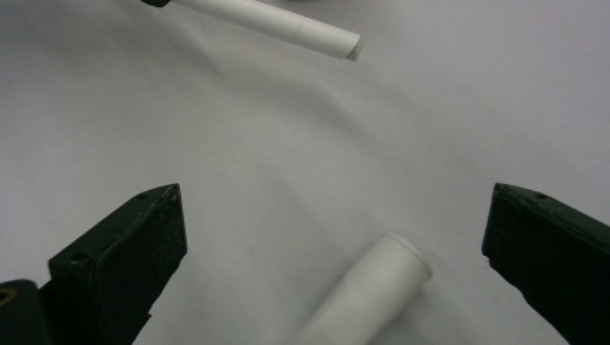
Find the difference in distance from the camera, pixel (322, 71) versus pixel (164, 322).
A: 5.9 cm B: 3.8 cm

A

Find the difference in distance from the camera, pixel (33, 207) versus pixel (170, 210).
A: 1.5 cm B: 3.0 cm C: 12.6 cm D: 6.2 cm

D

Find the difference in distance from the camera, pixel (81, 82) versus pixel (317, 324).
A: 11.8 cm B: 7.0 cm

B

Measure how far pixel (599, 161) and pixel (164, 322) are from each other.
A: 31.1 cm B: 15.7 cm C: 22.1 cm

C

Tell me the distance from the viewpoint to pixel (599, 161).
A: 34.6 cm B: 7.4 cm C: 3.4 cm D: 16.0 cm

D

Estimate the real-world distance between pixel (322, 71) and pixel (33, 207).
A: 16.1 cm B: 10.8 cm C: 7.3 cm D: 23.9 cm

A

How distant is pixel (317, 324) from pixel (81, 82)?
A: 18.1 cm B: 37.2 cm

A

